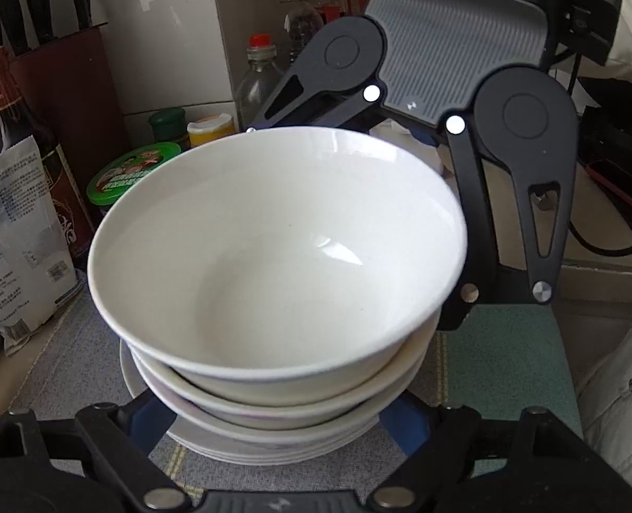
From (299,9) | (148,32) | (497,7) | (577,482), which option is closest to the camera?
(577,482)

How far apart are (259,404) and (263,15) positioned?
1.498 feet

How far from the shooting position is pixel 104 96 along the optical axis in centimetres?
35.6

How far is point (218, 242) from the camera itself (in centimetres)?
14.6

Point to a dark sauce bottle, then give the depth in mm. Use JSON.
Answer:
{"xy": [22, 112], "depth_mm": 258}

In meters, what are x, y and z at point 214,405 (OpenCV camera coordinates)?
(-0.023, 0.035, 0.084)

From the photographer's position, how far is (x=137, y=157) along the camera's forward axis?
0.359 metres

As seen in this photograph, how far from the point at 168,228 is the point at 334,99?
3.62 inches

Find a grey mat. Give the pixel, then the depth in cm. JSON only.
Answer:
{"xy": [74, 359], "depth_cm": 25.9}

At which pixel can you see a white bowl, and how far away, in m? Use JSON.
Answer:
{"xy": [279, 254], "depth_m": 0.152}

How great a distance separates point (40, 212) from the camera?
0.892 ft

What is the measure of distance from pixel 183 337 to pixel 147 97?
38.3 centimetres

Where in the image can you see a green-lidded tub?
(127,175)

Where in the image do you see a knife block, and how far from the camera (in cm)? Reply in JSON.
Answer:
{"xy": [64, 81], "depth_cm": 30.0}

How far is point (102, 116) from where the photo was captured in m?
0.359

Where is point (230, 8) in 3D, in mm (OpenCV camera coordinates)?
(-83, -266, 346)

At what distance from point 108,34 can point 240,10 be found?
0.500 feet

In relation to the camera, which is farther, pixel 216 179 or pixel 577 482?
pixel 216 179

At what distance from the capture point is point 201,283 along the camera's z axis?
0.450 feet

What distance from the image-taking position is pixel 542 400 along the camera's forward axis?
0.212m

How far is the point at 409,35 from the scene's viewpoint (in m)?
0.139

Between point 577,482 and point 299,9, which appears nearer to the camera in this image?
point 577,482
